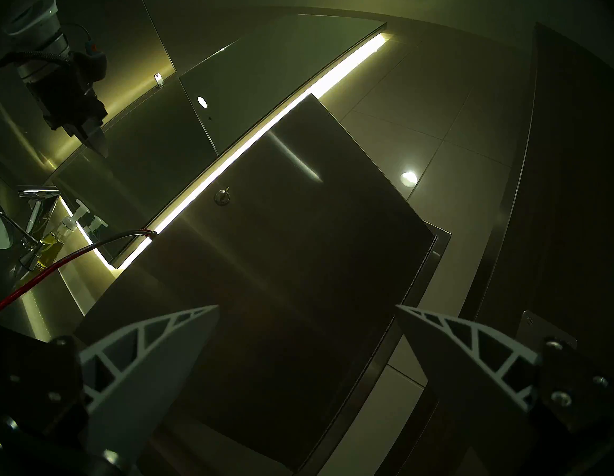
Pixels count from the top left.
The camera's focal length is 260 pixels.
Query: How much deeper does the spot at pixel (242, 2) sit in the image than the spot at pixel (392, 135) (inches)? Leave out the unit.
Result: 37.7
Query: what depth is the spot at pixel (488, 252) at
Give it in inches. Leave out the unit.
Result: 11.3
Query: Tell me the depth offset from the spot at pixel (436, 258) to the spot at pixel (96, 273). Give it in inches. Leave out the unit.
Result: 3.5
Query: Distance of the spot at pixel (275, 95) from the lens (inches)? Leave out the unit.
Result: 31.5
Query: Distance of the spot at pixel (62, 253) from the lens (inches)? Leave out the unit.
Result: 25.0
